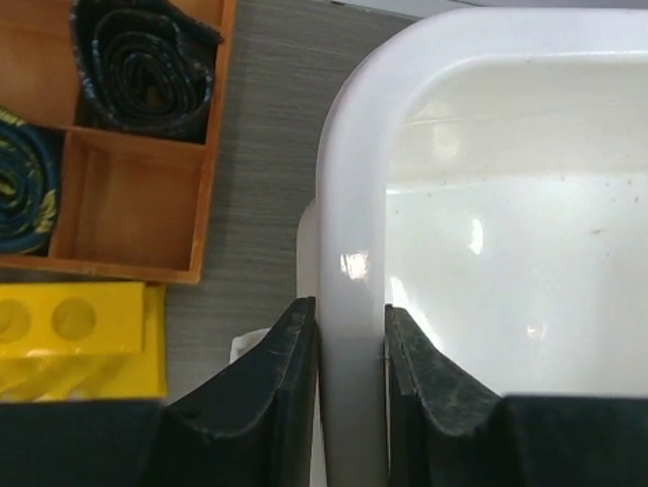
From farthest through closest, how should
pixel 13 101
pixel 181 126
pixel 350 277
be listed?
pixel 13 101
pixel 181 126
pixel 350 277

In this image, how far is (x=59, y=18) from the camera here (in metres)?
0.375

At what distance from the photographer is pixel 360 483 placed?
11.8 centimetres

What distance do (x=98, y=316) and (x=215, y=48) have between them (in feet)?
0.630

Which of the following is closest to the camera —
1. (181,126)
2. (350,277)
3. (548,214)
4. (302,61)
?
(350,277)

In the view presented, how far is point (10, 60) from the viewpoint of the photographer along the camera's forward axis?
0.385 m

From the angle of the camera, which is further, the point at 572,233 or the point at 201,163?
the point at 201,163

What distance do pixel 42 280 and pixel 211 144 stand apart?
0.141 meters

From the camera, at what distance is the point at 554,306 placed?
31.9cm

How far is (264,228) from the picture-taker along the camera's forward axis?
41.1cm

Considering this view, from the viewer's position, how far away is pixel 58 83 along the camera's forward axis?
389 millimetres

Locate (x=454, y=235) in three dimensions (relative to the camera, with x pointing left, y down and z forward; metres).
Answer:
(-0.075, -0.005, 0.309)

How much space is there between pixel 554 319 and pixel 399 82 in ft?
0.800

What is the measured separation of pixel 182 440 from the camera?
0.038m

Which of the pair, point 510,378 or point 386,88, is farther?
point 510,378

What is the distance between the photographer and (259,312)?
0.404m

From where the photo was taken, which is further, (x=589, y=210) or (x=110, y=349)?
(x=589, y=210)

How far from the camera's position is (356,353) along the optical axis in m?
0.121

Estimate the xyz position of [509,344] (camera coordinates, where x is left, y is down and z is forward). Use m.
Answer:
(-0.110, 0.060, 0.313)

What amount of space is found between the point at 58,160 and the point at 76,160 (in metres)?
0.021

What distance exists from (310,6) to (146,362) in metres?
0.299

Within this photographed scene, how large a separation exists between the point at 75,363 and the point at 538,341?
0.295 metres

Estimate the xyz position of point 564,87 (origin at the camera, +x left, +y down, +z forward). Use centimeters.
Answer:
(-7.1, -4.6, 15.6)
